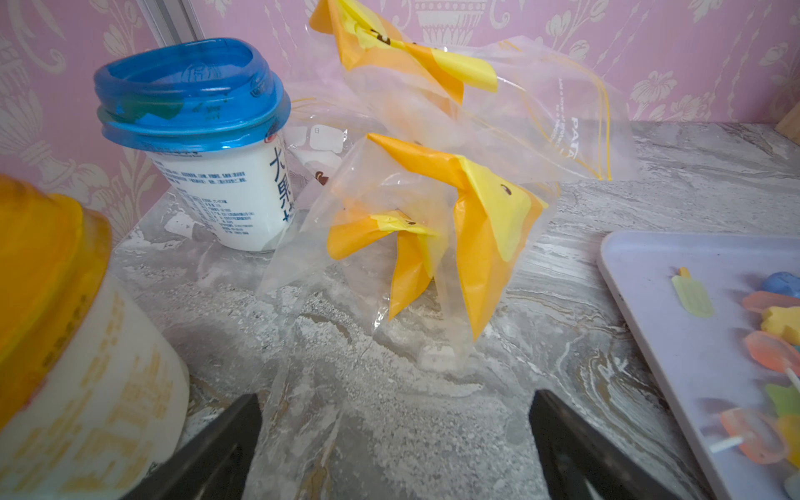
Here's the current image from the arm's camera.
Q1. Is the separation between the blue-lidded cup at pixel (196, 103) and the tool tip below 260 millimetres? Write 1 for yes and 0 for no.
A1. 1

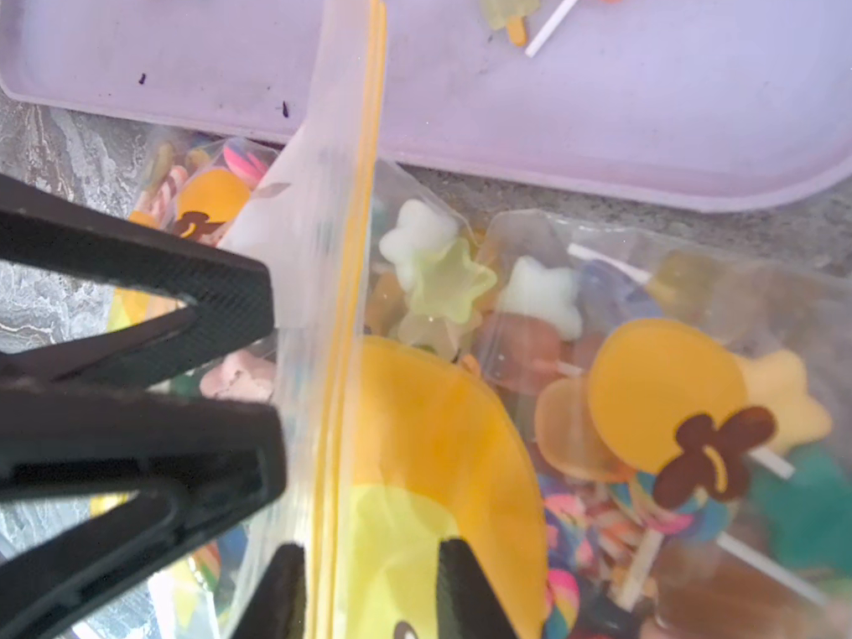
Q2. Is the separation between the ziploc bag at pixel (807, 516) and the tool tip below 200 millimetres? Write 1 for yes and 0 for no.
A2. 1

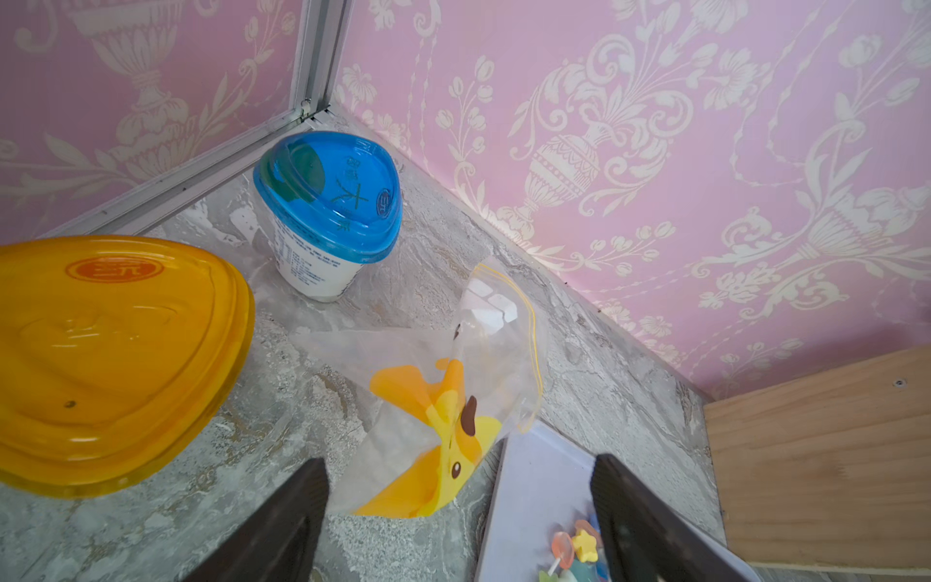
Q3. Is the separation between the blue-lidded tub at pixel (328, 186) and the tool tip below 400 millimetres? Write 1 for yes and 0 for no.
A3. 1

